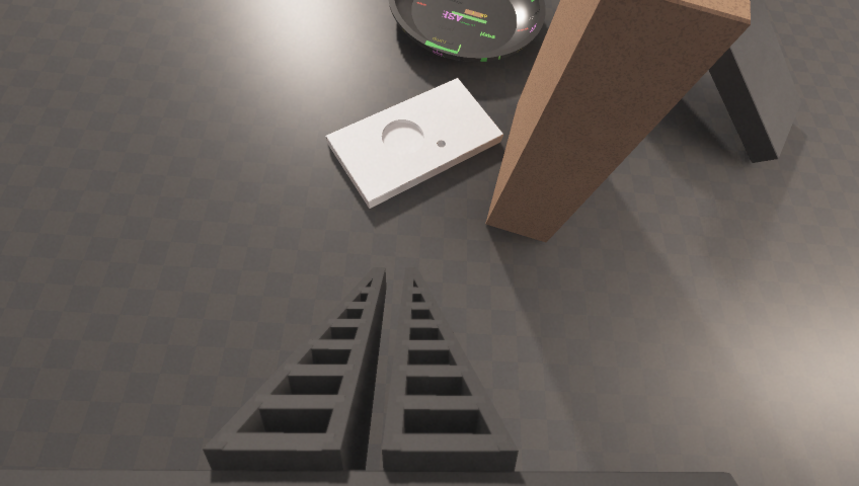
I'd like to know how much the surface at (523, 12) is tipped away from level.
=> 30 deg
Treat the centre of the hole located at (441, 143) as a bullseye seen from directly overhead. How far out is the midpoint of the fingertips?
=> 0.139 metres
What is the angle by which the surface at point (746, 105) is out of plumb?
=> 0 deg
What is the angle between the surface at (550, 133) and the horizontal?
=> 90 deg
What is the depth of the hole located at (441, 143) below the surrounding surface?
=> 0.004 metres
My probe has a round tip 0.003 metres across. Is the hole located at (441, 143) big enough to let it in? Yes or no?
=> yes
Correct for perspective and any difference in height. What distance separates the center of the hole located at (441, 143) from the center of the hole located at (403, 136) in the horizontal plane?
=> 0.028 metres
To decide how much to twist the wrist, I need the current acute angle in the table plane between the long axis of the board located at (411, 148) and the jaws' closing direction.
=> 33 deg
